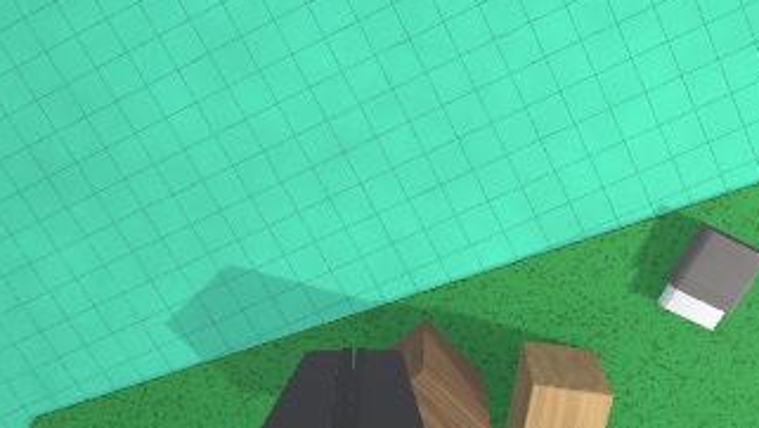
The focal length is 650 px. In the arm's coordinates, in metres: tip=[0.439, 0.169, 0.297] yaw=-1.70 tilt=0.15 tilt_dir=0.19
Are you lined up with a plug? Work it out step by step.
Plug: at (710, 275)
Where the gripper would land: (409, 115)
Error right in the image ~ 0.142 m
Error up in the image ~ -0.073 m
Image right, in the arm's axes = (cos(yaw), sin(yaw)) = (cos(-1.70), sin(-1.70)) = (-0.129, -0.992)
Image up, in the arm's axes = (-sin(yaw), cos(yaw)) = (0.992, -0.129)
Move = error right * image right + error up * image up = 0.142 * (-0.129, -0.992) + (-0.073) * (0.992, -0.129) = (-0.091, -0.131) m
Goal = tip + move = (0.439, 0.169) + (-0.091, -0.131) = (0.348, 0.038) m
Distance to move = sqrt((-0.091)**2 + (-0.131)**2) = 0.160 m
Lined up (within 0.02 m)? 0.160 >= 0.02, so no
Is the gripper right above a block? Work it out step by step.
Block: at (445, 393)
Where the gripper would land: (409, 115)
Error right in the image ~ 0.017 m
Error up in the image ~ -0.117 m
Image right, in the arm's axes = (cos(yaw), sin(yaw)) = (cos(-1.70), sin(-1.70)) = (-0.129, -0.992)
Image up, in the arm's axes = (-sin(yaw), cos(yaw)) = (0.992, -0.129)
Move = error right * image right + error up * image up = 0.017 * (-0.129, -0.992) + (-0.117) * (0.992, -0.129) = (-0.118, -0.002) m
Goal = tip + move = (0.439, 0.169) + (-0.118, -0.002) = (0.321, 0.167) m
Distance to move = sqrt((-0.118)**2 + (-0.002)**2) = 0.118 m
Lined up (within 0.02 m)? 0.118 >= 0.02, so no
